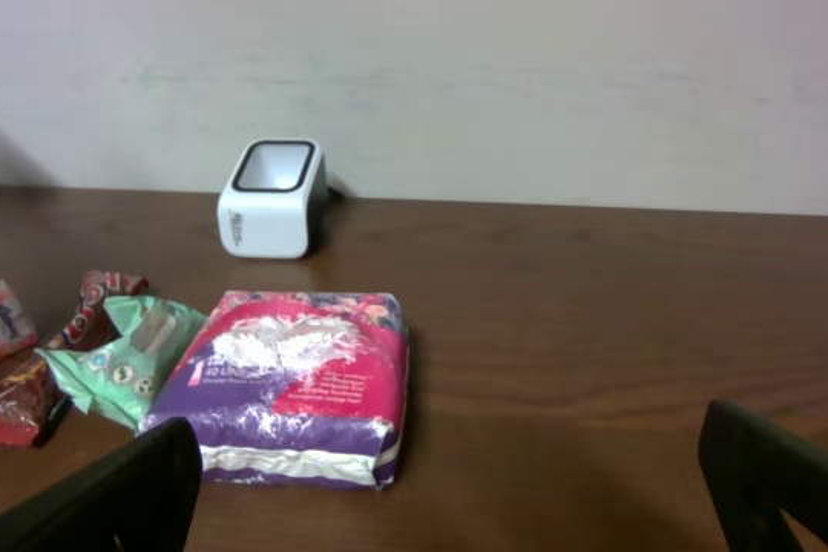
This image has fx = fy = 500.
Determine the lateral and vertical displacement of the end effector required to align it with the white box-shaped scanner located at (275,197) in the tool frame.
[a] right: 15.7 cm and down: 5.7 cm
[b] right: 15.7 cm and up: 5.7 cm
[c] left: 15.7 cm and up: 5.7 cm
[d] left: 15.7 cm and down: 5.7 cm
d
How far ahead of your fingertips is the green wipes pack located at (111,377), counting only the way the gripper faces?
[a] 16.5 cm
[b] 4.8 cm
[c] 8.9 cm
a
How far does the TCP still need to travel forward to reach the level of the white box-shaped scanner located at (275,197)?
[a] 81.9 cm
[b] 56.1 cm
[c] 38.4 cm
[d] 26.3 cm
c
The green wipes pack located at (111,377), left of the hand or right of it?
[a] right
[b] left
b
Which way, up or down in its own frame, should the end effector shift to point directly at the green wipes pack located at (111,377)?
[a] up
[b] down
b
